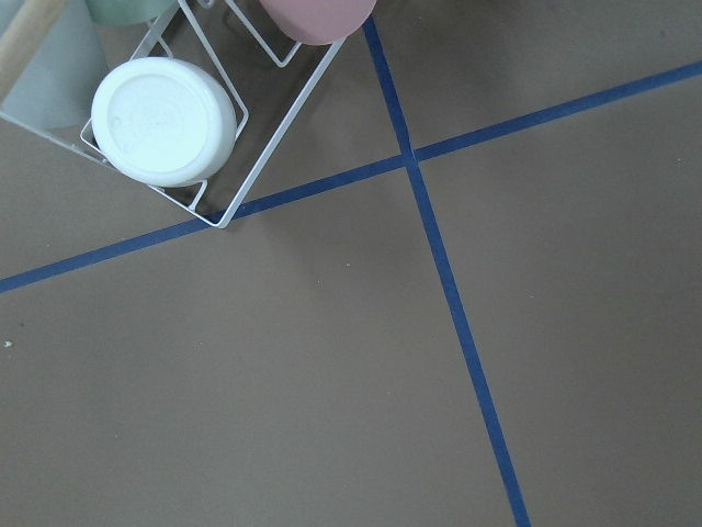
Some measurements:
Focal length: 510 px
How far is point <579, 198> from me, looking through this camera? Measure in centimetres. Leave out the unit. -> 37.5
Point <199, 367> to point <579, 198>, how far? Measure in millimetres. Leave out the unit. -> 311
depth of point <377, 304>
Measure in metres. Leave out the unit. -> 0.382
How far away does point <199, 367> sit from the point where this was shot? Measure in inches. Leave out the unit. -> 15.3
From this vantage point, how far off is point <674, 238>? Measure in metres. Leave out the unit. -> 0.369
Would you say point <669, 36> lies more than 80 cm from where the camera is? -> no
